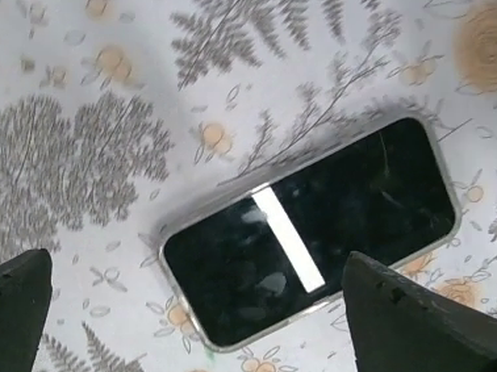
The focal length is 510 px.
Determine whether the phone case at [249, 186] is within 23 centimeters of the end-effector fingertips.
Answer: yes
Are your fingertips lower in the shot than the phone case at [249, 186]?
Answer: yes
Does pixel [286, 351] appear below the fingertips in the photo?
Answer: yes
